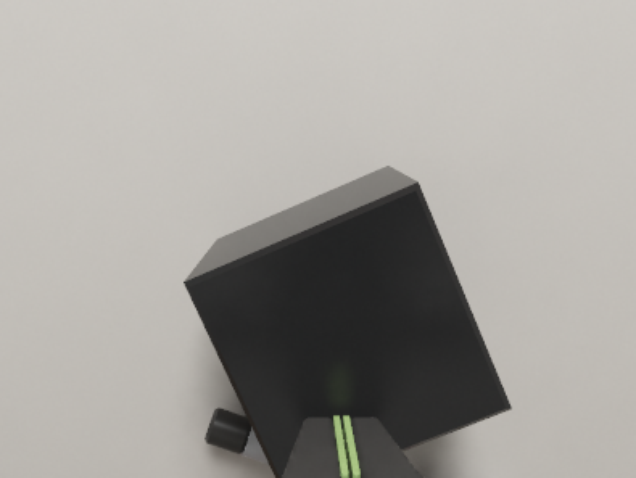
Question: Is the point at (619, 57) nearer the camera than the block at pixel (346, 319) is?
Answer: no

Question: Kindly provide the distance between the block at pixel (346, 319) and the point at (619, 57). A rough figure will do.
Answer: 108 millimetres

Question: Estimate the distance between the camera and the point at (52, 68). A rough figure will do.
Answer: 174 millimetres

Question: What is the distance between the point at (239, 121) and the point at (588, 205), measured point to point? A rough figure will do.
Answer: 100 millimetres

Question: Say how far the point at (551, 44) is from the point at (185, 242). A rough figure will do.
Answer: 114 millimetres

